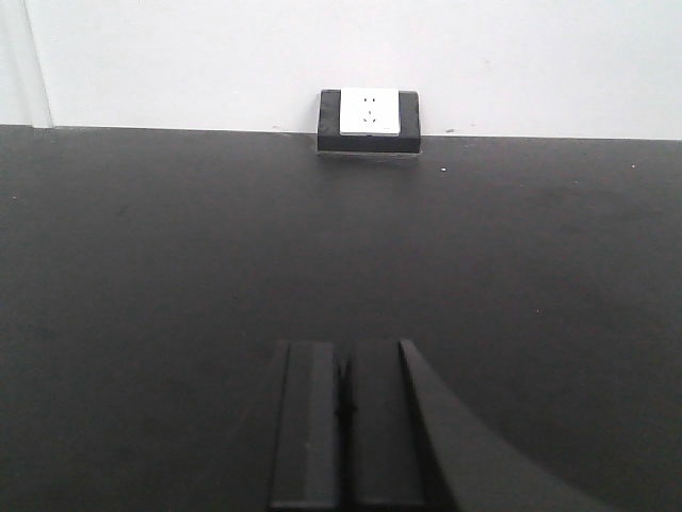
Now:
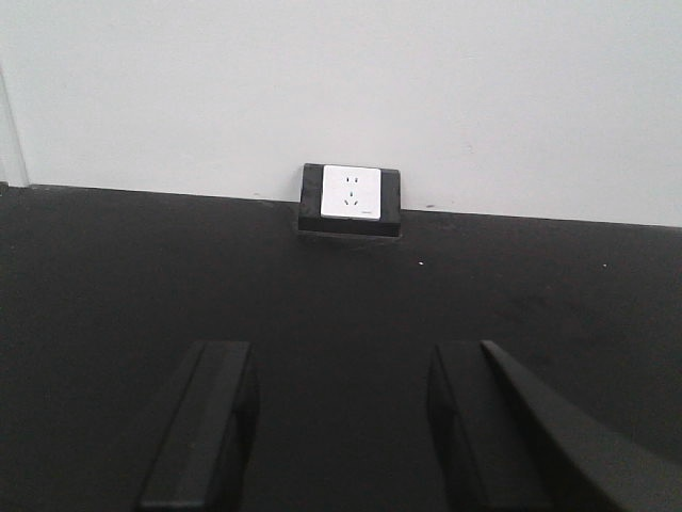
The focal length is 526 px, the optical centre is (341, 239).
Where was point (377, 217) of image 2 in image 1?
[397, 132]
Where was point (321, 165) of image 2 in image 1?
[338, 90]
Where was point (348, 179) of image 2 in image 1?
[366, 99]
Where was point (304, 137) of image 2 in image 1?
[320, 62]
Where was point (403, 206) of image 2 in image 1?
[422, 129]
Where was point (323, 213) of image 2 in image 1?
[342, 131]
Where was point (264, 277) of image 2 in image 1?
[286, 182]
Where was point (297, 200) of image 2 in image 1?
[316, 131]
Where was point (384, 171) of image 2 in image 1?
[401, 92]
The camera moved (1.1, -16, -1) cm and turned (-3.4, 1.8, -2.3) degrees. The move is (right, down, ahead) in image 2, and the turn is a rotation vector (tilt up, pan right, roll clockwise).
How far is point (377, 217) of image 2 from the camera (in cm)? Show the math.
In image 1: (397, 132)
Lens distortion: small
Without the rotation = (397, 132) rotated by (3.4, -1.8, 2.3) degrees = (386, 101)
Disparity in y = 101 − 217 = -116 px
Pixels from centre = 101 − 239 = -138 px
Depth = (focal length × move down − pixels from centre × move ahead) ÷ disparity = (526 × (-16) − (-138) × (-1)) ÷ (-116) = (-8416 − 138) ÷ (-116) = -8554 ÷ (-116) = 73.7 cm
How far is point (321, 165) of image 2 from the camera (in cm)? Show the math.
In image 1: (338, 90)
Lens distortion: small
Without the rotation = (338, 90) rotated by (3.4, -1.8, 2.3) degrees = (328, 55)
Disparity in y = 55 − 165 = -110 px
Pixels from centre = 55 − 239 = -184 px
Depth = (focal length × move down − pixels from centre × move ahead) ÷ disparity = (526 × (-16) − (-184) × (-1)) ÷ (-110) = (-8416 − 184) ÷ (-110) = -8600 ÷ (-110) = 78.2 cm
